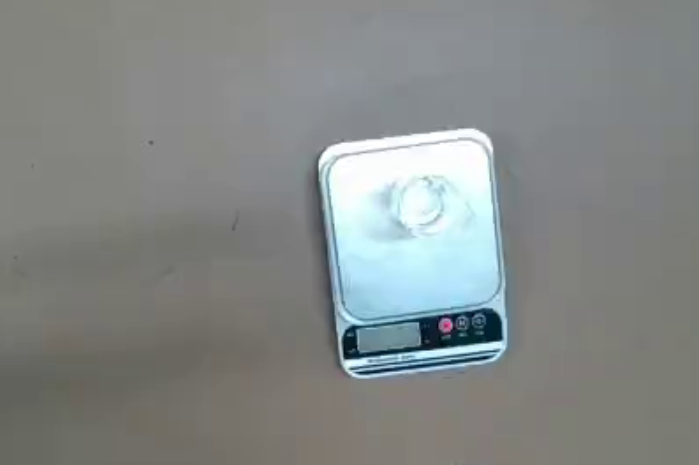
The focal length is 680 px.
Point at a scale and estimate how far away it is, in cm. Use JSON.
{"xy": [411, 206], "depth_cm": 55.9}
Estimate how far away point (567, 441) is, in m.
0.625
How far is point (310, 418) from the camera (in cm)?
61.5
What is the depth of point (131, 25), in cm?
56.8
